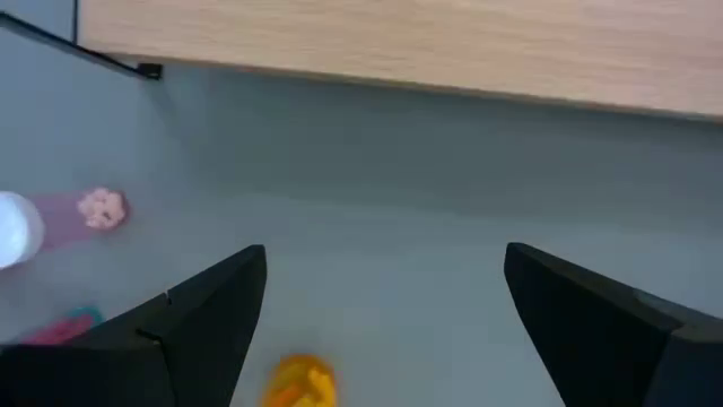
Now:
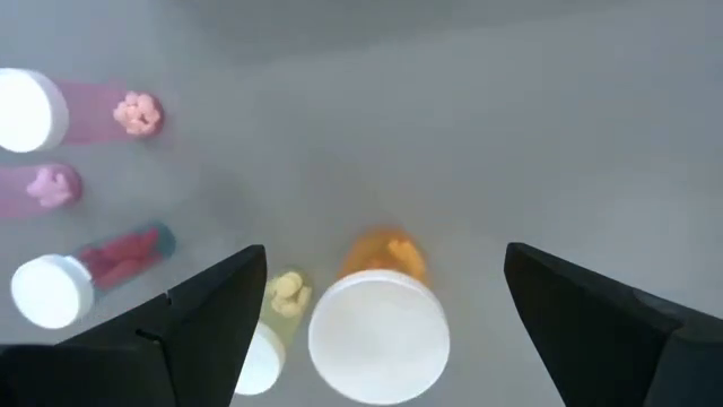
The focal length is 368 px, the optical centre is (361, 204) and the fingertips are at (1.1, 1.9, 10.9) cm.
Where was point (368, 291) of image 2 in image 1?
out of view
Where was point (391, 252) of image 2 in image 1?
[312, 383]
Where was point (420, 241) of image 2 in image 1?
[337, 373]
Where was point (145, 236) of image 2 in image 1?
[80, 321]
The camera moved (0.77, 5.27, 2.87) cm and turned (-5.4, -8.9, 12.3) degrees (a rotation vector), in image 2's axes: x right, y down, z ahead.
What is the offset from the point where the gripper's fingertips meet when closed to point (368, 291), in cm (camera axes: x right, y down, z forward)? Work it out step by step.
Match in image 1: out of view, so can't triangulate
Depth by eye ≈ 10.9 cm
Right of the camera = (x - centre x) * depth / focal length = (368 - 361) * 10.9 / 368 = 0.2 cm
Down from the camera = (y - centre y) * depth / focal length = (291 - 204) * 10.9 / 368 = 2.6 cm
Offset = (right, down, depth) - fingertips = (0.2, 2.6, 10.9) - (1.1, 1.9, 10.9) = (-0.9, 0.7, 0.0) cm
Would closing now pinch that exact spot? yes
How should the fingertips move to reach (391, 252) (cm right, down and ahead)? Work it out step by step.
Match in image 1: (312, 383)
Lens distortion: small
With the camera's turn undone = (312, 383) rotated by (5.4, 8.9, -12.3) degrees = (404, 342)
Disparity in y = 342 - 252 = 90 px
Pixels from centre = 342 - 204 = 138 px
Depth = (focal length * move down - pixels from centre * move ahead) / disparity = (368 * 5.27 - 138 * 2.87) / 90 = (1939.36 - 396.06) / 90 = 1543.3 / 90 = 17.1 cm
Right of the camera = (x - centre x) * depth / focal length = (391 - 361) * 17.1 / 368 = 1.4 cm
Down from the camera = (y - centre y) * depth / focal length = (252 - 204) * 17.1 / 368 = 2.2 cm
Offset = (right, down, depth) - fingertips = (1.4, 2.2, 17.1) - (1.1, 1.9, 10.9) = (0.3, 0.3, 6.2) cm
Would closing now pinch that exact spot? no
